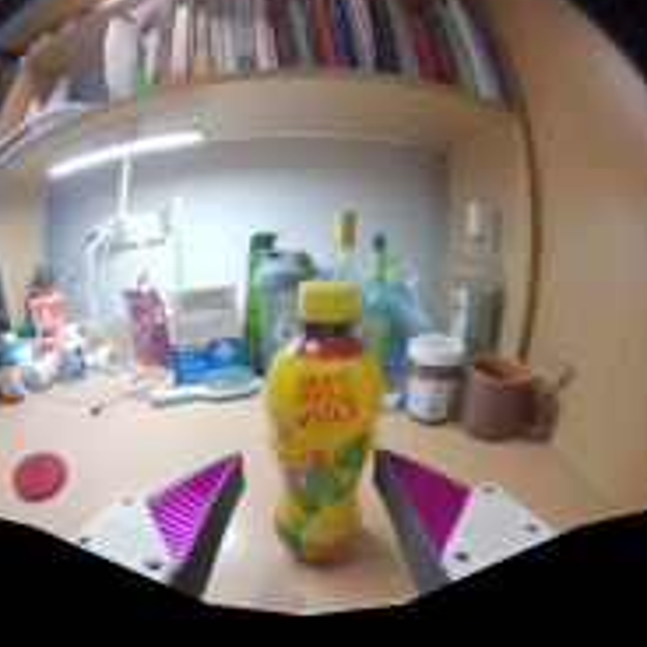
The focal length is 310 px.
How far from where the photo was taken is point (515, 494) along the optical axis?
9.38 inches

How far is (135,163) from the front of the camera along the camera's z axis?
595 millimetres

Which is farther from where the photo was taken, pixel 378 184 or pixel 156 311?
pixel 378 184

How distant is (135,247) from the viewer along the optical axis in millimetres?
655

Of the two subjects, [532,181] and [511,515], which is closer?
[511,515]

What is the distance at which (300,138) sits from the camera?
2.056 feet

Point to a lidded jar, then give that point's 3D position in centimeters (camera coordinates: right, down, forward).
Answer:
[434,374], at (14.4, 6.4, 37.5)

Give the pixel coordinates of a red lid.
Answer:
(40, 476)

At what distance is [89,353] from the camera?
0.503m

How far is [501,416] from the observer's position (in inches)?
12.87

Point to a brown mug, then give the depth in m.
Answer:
(504,395), 0.319 m

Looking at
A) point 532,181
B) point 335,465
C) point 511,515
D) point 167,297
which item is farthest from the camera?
point 167,297

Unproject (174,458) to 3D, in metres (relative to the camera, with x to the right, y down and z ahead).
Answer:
(-0.170, 0.155, 0.298)

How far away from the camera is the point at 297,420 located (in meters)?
0.138

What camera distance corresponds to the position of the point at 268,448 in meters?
0.338

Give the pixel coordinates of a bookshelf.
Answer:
(300, 22)

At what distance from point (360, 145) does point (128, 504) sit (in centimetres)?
76.2

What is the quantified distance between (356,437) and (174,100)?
44.6 centimetres

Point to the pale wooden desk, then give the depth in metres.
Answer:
(131,448), 0.301 metres

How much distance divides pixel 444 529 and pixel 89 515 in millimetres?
307

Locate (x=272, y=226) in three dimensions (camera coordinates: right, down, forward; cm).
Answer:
(-11.5, -22.3, 67.6)

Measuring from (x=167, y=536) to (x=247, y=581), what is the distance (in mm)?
157
